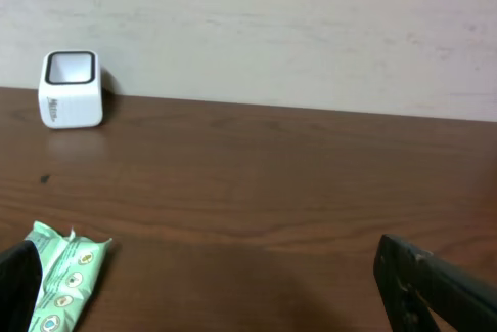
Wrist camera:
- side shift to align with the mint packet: 10.6 cm left
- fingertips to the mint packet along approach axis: 13.4 cm
